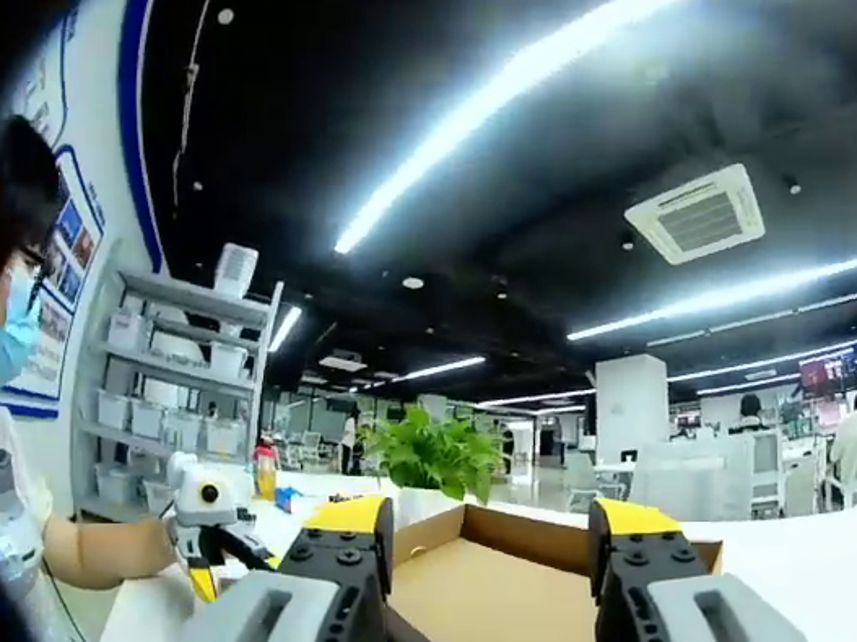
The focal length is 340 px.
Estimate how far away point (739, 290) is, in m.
2.87
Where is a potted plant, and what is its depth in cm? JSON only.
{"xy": [441, 455], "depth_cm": 80.4}
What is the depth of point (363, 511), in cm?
9.1
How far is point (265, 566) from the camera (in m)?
0.24
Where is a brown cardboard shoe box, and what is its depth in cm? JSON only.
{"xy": [491, 605], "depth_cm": 22.6}
